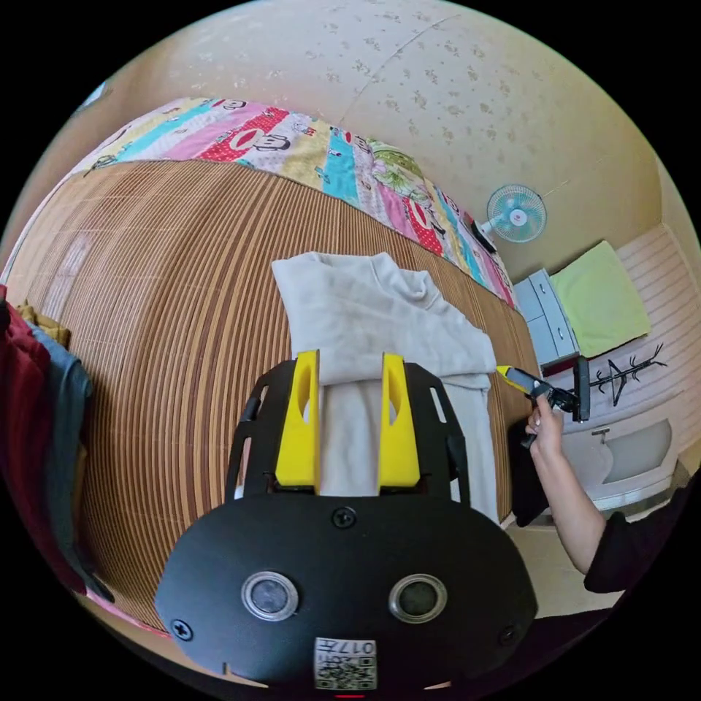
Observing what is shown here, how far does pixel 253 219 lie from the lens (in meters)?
0.28

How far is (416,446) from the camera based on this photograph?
0.235 feet

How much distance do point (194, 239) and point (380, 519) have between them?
36.5 centimetres

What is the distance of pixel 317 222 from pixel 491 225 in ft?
3.95

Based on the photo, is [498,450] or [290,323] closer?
[290,323]

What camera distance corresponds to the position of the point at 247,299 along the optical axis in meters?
0.24

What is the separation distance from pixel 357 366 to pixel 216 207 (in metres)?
0.36

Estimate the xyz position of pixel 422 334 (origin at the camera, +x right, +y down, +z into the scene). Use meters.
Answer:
(0.133, -0.044, 0.387)

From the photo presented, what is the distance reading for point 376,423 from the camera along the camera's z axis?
0.901 ft

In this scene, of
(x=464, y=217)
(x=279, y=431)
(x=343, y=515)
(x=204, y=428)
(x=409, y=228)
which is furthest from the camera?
(x=464, y=217)

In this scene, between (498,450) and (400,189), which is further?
(400,189)

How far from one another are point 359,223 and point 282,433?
1.603ft

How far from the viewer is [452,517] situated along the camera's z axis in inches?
1.71

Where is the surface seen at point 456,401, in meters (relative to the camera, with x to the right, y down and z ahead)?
(0.206, 0.090, 0.381)

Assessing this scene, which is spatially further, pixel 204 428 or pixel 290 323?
pixel 290 323

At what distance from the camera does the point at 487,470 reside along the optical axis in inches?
14.59

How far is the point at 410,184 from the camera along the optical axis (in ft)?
2.21

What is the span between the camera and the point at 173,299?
0.19 metres

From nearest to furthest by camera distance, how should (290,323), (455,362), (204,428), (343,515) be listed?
(343,515), (204,428), (290,323), (455,362)

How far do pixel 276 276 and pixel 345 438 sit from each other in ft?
0.78

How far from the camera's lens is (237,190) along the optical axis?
0.902 ft

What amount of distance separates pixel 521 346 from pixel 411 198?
816 millimetres

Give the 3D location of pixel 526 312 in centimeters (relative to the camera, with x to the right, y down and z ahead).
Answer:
(176.6, -44.9, 163.4)
